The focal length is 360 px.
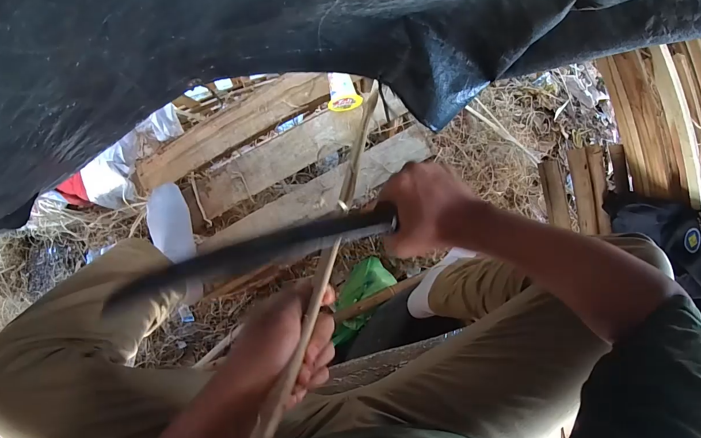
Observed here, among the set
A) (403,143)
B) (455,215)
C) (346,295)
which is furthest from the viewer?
(346,295)

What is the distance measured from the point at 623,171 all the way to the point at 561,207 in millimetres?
253

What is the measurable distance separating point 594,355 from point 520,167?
889 millimetres

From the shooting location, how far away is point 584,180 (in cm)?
61.6

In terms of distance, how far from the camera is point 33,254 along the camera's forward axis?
1045mm

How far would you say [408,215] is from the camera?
354 millimetres

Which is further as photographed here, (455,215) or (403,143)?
(403,143)

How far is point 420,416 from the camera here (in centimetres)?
38.5

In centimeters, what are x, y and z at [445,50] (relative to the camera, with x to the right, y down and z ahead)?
(13.9, -24.3, 45.6)

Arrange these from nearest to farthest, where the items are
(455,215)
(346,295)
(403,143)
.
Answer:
1. (455,215)
2. (403,143)
3. (346,295)

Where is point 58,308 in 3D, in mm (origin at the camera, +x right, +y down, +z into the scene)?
(-352, 102, 309)

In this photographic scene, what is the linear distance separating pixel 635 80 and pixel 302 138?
74.4 centimetres

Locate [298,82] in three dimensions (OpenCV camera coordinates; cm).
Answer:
(-11.3, -31.1, 75.6)

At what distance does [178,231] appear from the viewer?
2.156ft

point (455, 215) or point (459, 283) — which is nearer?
point (455, 215)

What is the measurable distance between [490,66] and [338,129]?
1.333 ft

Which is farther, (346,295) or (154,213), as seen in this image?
(346,295)

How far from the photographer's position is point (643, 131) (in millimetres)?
528

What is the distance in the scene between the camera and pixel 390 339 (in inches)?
29.42

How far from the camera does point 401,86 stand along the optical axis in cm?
51.2

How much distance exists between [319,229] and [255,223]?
1.429ft

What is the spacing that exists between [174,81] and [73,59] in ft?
1.09

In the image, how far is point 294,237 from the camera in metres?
0.34
